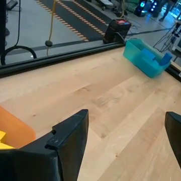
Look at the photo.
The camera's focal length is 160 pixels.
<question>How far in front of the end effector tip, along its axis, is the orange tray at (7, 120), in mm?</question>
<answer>132mm in the pointing direction.</answer>
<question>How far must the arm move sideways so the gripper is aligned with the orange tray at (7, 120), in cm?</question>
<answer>Something like 18.2cm to the left.</answer>
